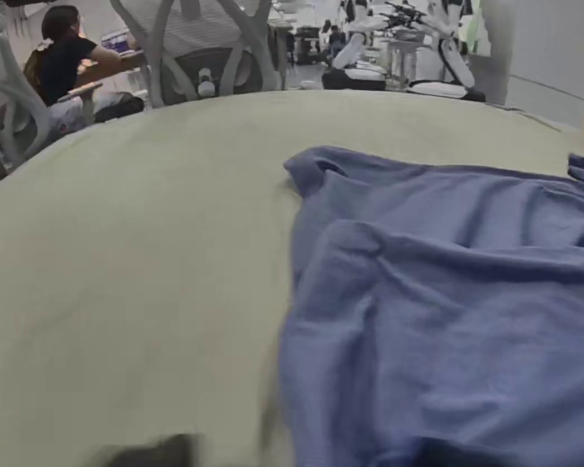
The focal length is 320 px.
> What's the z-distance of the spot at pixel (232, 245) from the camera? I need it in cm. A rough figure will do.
Roughly 23 centimetres.
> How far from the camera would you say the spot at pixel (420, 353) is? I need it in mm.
The camera is 137 millimetres from the spot at pixel (420, 353).
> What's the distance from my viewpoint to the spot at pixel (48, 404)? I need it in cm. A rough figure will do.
It's about 12 centimetres away.
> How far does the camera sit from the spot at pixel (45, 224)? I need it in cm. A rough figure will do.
About 32 centimetres.
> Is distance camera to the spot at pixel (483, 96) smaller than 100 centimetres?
No
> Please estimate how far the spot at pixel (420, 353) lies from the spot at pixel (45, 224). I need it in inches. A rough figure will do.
Approximately 16 inches.
